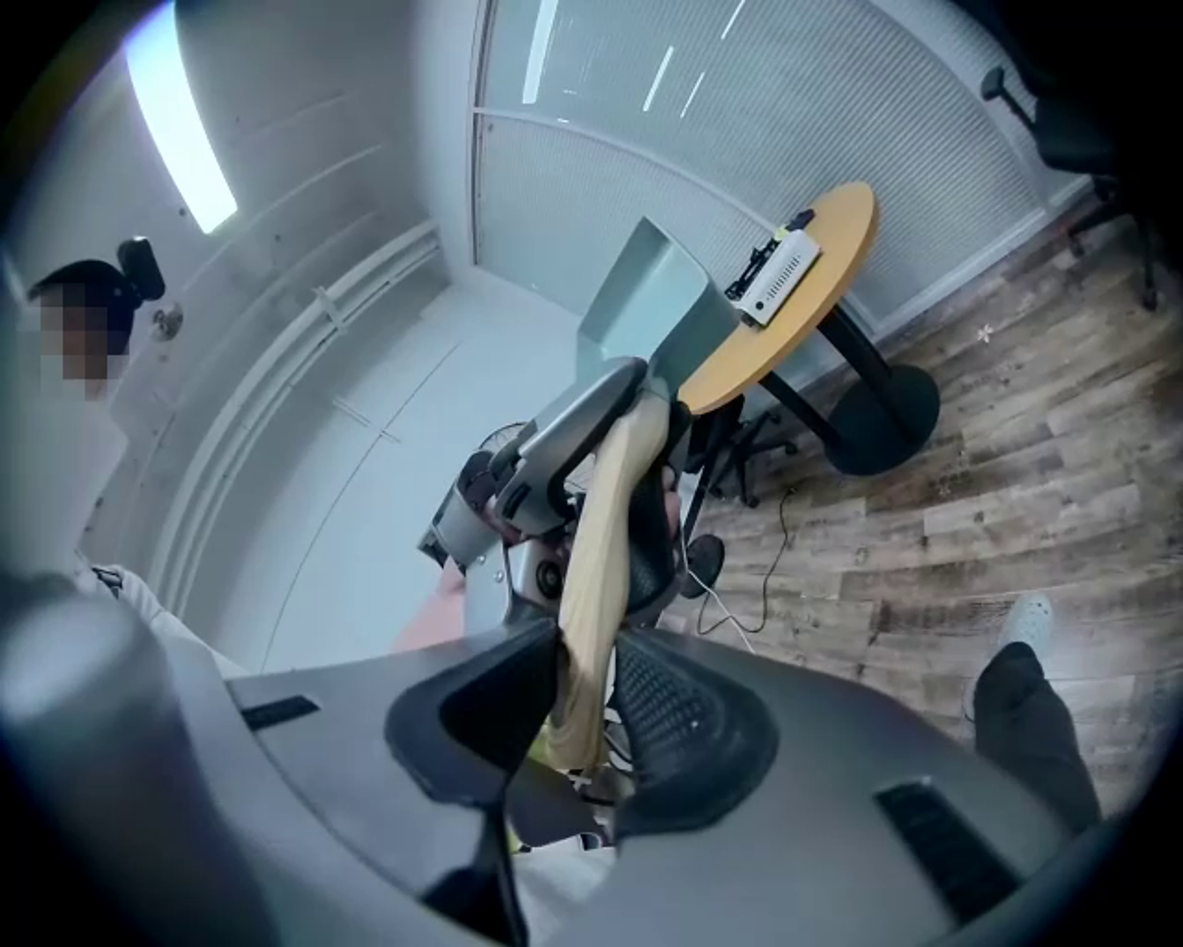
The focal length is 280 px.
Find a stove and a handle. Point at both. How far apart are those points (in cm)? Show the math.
Stove: at (777, 272), depth ≈ 49.4 cm
Handle: at (596, 555), depth ≈ 10.3 cm
Difference in the image plane ≈ 66.4 cm
Depth difference = 49.4 − 10.3 = 39.1 cm
Straight-line distance = √(difference in the image plane² + depth difference²) = √(66.4² + 39.1²) = 77.1 cm
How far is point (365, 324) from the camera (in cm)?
155.2
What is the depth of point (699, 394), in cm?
85.1
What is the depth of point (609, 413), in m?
0.116
